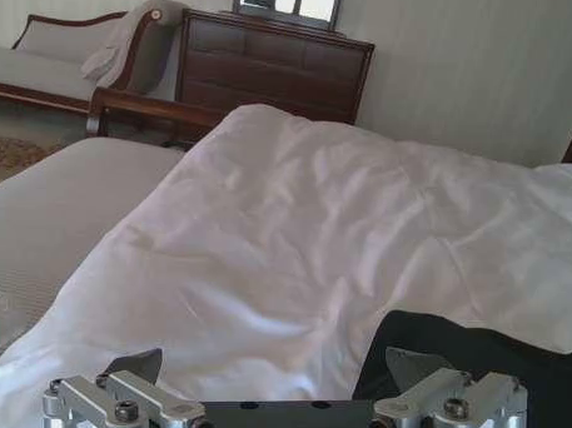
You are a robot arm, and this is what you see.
Depth to point (485, 63), please. -> About 342 cm
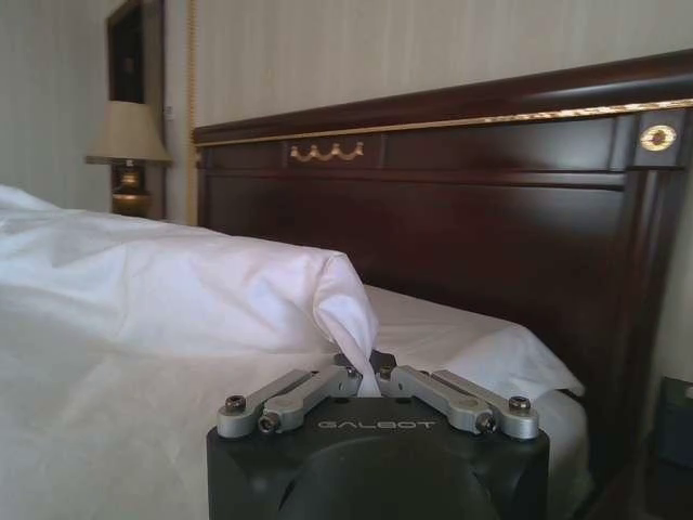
Depth to point (453, 161), please. -> About 103 cm
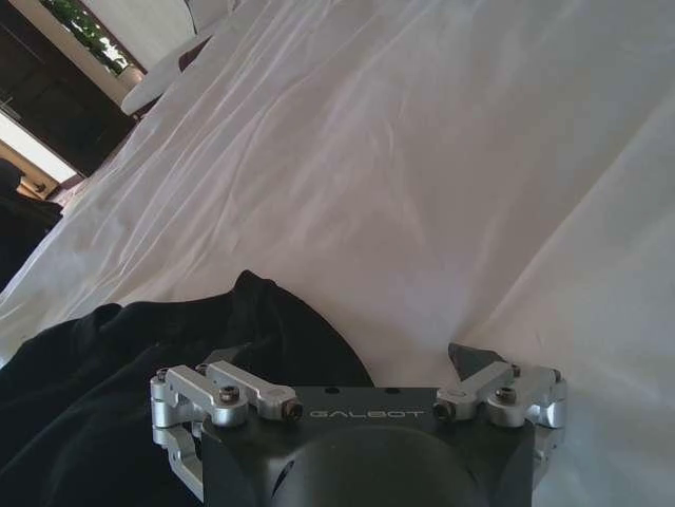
Depth to point (205, 165), please. -> About 47 cm
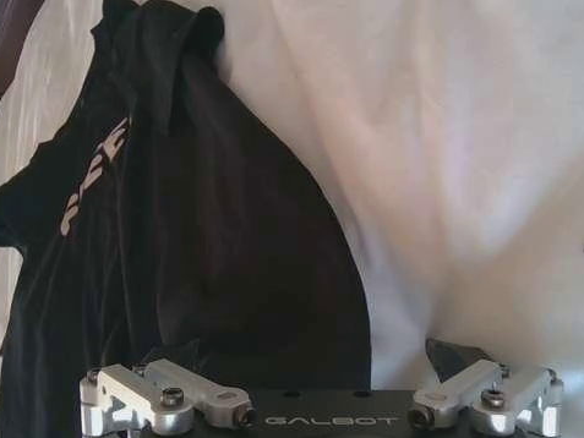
Depth to point (431, 241), please. -> About 19 cm
